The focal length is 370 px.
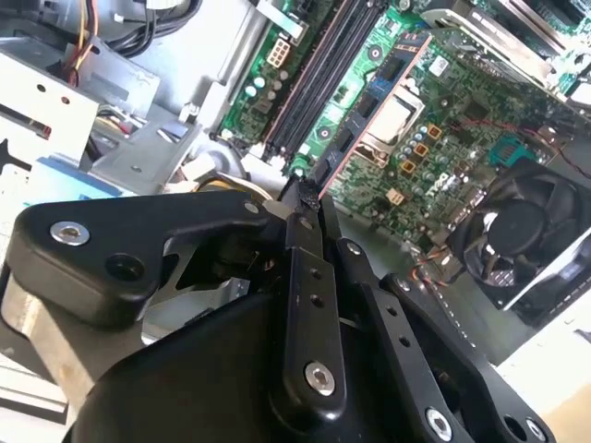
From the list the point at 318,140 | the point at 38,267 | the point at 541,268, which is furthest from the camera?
the point at 318,140

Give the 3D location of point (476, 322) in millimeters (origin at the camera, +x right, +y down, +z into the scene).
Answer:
(141, 79, 281)

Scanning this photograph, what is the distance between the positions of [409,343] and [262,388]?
36 mm

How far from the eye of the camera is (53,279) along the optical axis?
6.4 cm

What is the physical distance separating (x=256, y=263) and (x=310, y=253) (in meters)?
0.018

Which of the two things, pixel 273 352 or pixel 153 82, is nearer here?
pixel 273 352

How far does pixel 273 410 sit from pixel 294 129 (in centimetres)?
27.2

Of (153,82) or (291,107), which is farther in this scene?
(291,107)

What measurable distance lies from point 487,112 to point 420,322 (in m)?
0.283

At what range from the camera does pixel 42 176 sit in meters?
0.167

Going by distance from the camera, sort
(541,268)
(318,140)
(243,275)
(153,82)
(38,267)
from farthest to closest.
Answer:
(318,140) → (153,82) → (541,268) → (243,275) → (38,267)

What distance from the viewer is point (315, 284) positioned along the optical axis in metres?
0.089

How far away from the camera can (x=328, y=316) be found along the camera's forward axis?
0.080 meters

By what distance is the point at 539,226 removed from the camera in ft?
0.805

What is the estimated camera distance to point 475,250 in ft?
0.942

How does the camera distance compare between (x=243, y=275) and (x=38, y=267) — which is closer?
(x=38, y=267)

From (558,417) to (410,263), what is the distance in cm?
44.0

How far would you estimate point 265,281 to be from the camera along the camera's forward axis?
0.104m

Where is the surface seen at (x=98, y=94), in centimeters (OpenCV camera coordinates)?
(-13.8, -8.9, 25.5)

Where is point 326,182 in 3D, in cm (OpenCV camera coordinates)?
(1.4, -1.6, 15.6)

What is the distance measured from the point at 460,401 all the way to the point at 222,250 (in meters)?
0.072

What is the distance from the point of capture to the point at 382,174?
1.123 feet

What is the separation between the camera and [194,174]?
0.991 ft
